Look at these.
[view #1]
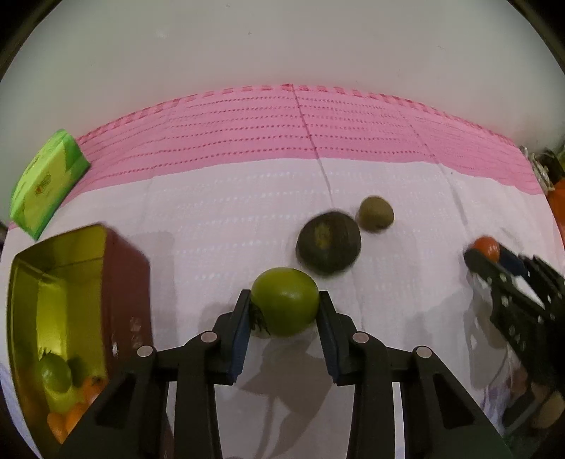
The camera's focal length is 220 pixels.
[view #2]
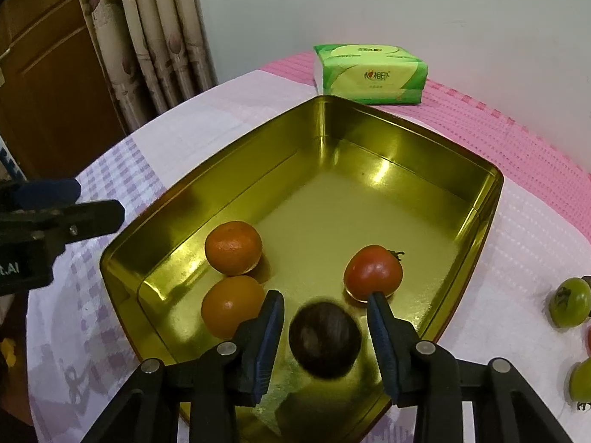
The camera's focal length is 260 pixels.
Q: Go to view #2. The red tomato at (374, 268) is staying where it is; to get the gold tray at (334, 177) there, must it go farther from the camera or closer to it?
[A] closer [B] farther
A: [A] closer
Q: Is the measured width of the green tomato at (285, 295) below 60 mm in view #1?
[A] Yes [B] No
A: [A] Yes
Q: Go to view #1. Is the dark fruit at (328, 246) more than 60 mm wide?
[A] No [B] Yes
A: [A] No
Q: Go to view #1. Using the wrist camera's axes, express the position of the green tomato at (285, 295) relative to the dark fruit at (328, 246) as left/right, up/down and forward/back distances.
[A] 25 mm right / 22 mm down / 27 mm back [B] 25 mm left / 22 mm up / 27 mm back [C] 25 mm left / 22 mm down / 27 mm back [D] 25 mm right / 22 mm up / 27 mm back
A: [C] 25 mm left / 22 mm down / 27 mm back
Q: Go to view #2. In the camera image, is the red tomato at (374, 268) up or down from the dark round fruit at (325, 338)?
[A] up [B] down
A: [A] up
